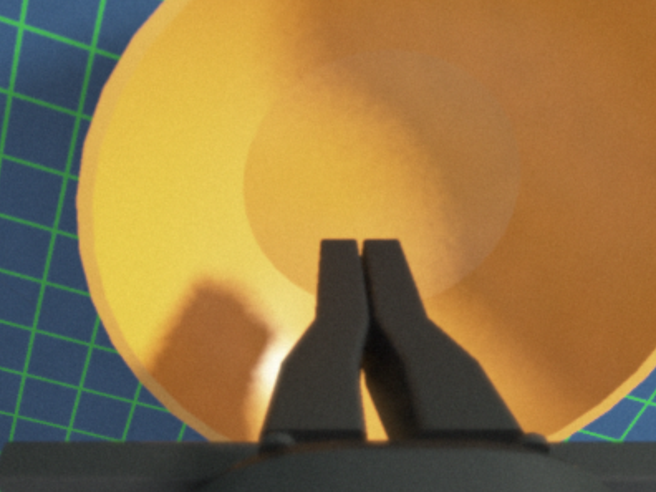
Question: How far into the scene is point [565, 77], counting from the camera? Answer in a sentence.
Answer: Seen from the camera, point [565, 77] lies at a depth of 13.0 centimeters.

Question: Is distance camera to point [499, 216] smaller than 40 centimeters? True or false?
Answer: True.

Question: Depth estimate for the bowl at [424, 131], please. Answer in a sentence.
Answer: Seen from the camera, the bowl at [424, 131] lies at a depth of 14.4 centimeters.

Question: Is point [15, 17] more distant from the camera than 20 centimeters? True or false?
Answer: False.

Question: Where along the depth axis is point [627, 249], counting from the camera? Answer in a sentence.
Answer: Looking through the camera, point [627, 249] is about 14.2 centimeters away.

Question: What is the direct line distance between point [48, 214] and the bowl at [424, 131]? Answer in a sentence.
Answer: Taking depth into account, point [48, 214] and the bowl at [424, 131] are 10.0 centimeters apart.

